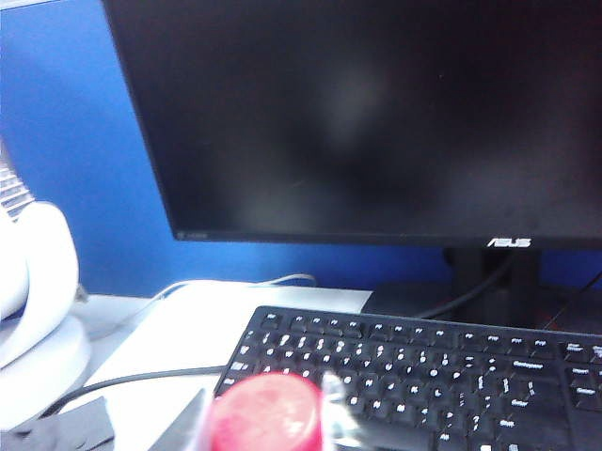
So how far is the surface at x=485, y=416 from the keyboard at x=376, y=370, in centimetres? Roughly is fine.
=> 9 centimetres
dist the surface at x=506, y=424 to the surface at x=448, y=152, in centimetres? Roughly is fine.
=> 21 centimetres
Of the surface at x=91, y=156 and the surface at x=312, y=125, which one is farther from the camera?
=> the surface at x=91, y=156
